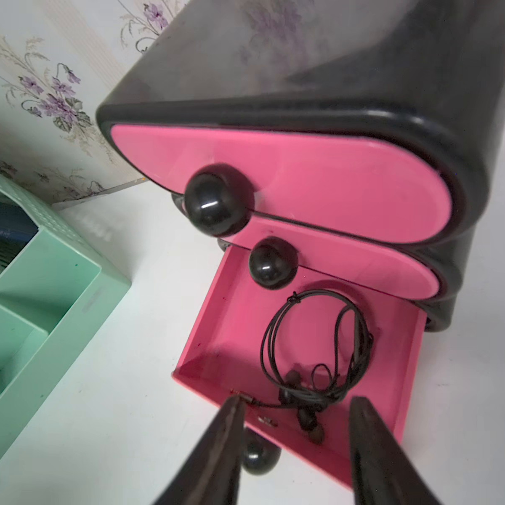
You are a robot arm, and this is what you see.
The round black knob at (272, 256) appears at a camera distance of 17 centimetres.
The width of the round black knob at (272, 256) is 3 centimetres.
